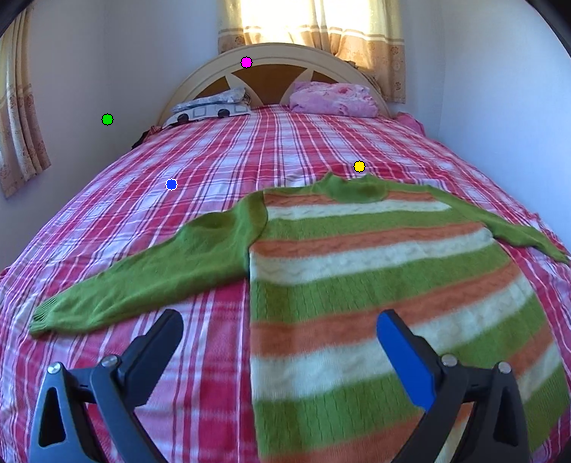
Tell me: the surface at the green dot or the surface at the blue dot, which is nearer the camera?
surface at the blue dot
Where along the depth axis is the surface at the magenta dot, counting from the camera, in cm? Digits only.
139.1
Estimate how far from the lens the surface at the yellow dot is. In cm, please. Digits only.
53.9
